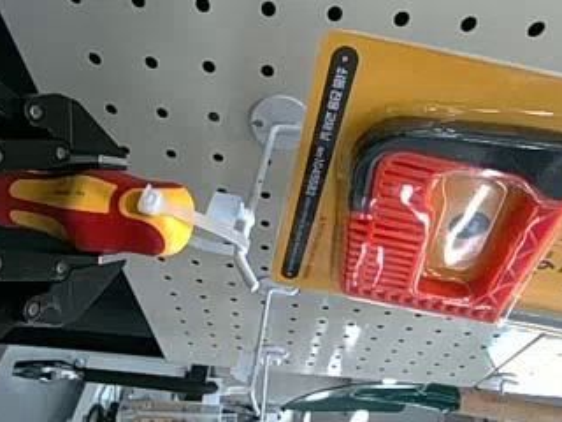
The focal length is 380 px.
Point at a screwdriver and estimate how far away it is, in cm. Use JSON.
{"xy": [92, 211], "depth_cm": 11.9}
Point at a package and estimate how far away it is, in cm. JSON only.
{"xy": [381, 238], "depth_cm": 14.5}
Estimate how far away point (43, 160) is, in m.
0.111
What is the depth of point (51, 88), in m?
0.204
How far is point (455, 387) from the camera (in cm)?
27.5
